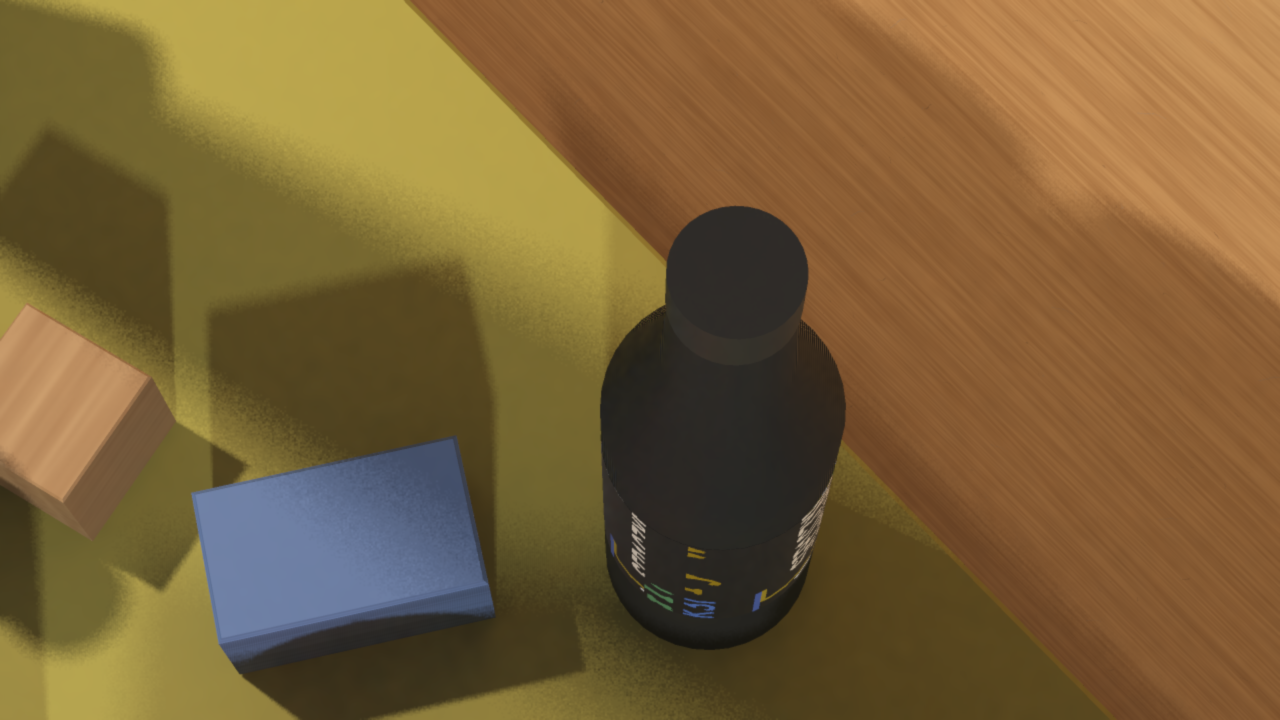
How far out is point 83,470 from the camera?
731 mm

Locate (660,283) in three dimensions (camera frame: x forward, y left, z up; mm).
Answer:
(795, -6, 23)

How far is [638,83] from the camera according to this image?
3.912 ft

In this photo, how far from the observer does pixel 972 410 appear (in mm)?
1136

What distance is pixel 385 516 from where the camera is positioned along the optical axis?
72.8 cm

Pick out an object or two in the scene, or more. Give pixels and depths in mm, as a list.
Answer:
- bottle [719, 437]: 601 mm

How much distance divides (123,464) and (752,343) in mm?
273

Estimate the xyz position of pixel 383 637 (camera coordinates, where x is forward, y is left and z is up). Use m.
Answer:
(0.752, 0.074, -0.080)

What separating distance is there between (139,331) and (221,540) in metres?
0.094

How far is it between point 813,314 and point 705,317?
2.231 ft

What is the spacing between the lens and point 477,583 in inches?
28.42

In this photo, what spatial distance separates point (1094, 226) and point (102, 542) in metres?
0.354

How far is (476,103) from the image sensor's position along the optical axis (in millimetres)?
814

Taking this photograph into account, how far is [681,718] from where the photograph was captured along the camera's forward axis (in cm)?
75.3

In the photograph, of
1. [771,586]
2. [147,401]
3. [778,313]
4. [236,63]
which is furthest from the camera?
[236,63]

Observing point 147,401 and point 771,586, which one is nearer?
point 771,586

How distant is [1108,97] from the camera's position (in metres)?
0.822

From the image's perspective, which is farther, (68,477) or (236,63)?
(236,63)
